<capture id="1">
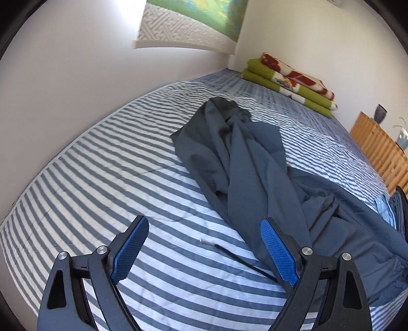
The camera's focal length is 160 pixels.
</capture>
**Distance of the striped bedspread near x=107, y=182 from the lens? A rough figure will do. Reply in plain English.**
Its depth is about 25 cm.

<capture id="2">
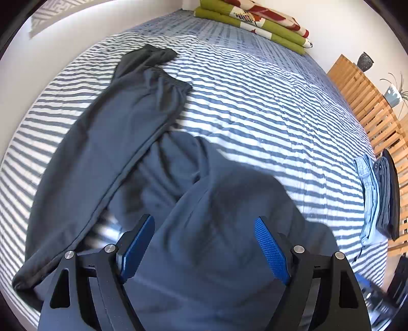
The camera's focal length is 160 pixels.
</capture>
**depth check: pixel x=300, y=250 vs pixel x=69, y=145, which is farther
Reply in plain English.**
Pixel x=69, y=145, I'd say.

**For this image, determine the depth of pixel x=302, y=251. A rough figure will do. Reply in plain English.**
About 6 cm.

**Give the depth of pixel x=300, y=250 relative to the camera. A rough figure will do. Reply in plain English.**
Somewhere near 7 cm.

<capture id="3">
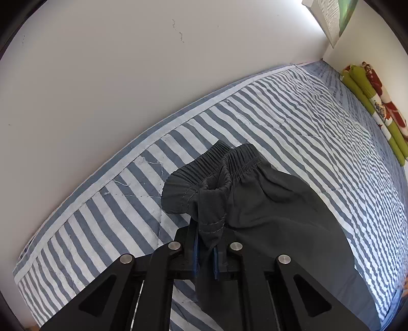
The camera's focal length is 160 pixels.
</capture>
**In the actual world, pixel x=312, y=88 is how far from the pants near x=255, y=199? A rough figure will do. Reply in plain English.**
It's about 42 cm.

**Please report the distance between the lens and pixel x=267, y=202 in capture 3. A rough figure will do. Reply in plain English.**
15 cm from the camera.

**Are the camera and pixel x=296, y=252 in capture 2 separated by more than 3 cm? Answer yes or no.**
yes

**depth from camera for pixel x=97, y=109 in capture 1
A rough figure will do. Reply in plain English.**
The camera is 37 cm from pixel x=97, y=109 in capture 1.

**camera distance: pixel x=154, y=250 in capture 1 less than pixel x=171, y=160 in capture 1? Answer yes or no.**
yes

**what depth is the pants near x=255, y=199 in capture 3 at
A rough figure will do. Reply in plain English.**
15 cm from the camera.

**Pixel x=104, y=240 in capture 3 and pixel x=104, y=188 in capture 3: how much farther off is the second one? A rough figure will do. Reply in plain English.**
It's 3 cm farther away.

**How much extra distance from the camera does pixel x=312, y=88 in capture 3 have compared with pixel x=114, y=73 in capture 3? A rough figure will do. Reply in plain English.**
Close to 19 cm.

